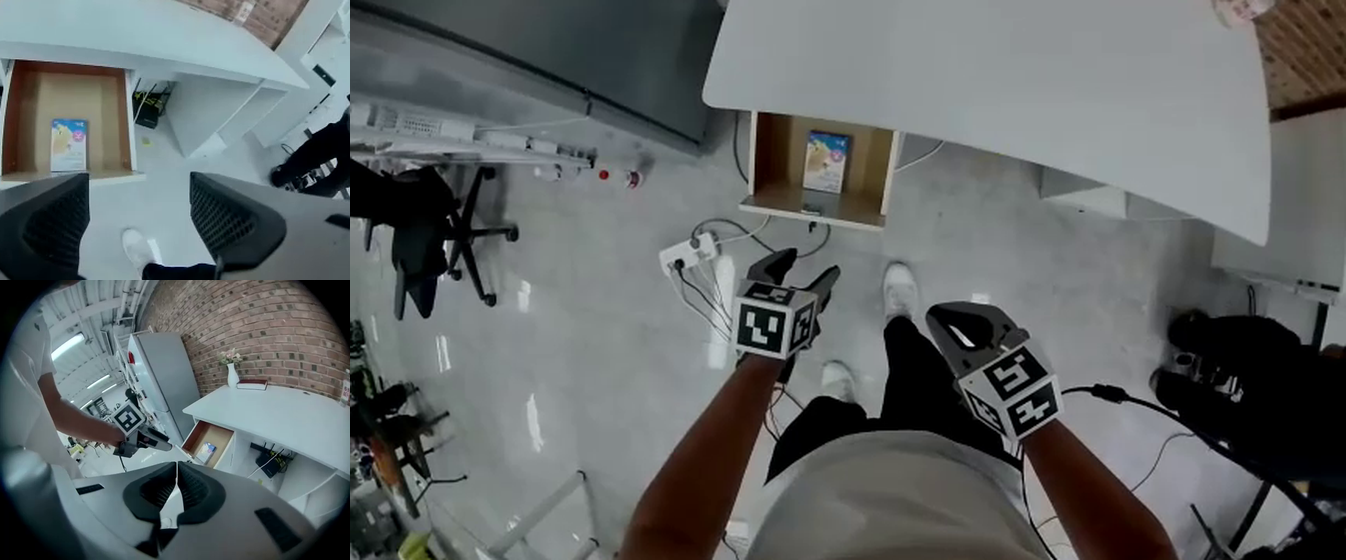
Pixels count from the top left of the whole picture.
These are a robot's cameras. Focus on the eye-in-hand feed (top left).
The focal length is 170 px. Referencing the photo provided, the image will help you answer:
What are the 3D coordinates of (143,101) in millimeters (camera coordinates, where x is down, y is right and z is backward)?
(-292, -238, -1236)

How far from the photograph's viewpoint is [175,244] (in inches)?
36.59

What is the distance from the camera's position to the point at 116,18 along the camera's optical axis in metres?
0.331

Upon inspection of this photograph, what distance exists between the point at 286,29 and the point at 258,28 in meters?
0.416

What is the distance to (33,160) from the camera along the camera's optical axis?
363mm

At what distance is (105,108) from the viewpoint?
47.6 cm

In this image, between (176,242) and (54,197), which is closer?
(54,197)

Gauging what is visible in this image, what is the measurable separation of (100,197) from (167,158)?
502mm

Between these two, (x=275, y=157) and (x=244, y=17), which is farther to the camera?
(x=275, y=157)

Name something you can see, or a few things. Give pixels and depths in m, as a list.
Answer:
- white shoe (135,247): 0.830 m

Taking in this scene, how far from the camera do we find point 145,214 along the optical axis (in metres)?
0.937

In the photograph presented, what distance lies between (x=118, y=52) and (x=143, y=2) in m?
0.415

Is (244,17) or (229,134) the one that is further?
(229,134)

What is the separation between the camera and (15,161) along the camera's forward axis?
31.9 centimetres

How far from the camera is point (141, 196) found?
3.199 ft

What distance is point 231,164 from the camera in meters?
1.416

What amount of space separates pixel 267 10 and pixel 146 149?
4.788ft

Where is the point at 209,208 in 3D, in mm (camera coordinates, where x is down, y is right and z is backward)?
(36, 18, -89)
